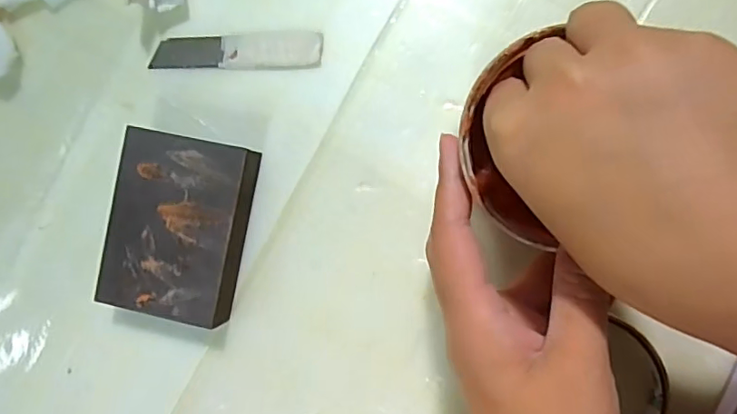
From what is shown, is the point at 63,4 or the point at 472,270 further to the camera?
the point at 63,4

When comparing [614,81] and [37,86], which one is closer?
[614,81]

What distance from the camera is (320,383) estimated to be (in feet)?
0.997

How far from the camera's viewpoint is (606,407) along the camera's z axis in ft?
0.587

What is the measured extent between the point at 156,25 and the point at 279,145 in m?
0.104

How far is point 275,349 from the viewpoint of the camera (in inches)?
12.16

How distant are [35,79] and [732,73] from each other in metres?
0.351

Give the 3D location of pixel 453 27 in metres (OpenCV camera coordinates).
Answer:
(0.046, -0.096, 0.293)

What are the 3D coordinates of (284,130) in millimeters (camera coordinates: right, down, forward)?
(-47, -43, 305)

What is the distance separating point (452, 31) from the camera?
0.294 meters

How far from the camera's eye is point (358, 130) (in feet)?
0.982

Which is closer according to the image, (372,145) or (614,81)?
(614,81)

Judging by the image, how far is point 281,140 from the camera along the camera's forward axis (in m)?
0.306

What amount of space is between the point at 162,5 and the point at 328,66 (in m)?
0.098

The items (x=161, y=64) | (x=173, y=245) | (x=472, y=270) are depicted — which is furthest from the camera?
(x=161, y=64)

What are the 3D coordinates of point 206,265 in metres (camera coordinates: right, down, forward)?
(-0.084, 0.030, 0.283)

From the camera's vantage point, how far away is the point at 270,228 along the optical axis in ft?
1.005

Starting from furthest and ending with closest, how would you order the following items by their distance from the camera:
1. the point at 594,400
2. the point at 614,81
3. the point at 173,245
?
1. the point at 173,245
2. the point at 594,400
3. the point at 614,81

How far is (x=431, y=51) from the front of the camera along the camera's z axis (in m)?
0.295

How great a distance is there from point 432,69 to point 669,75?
0.512 feet

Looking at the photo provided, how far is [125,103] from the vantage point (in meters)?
0.320

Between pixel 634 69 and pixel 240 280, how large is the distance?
23.0 cm

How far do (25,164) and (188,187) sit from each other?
125 mm
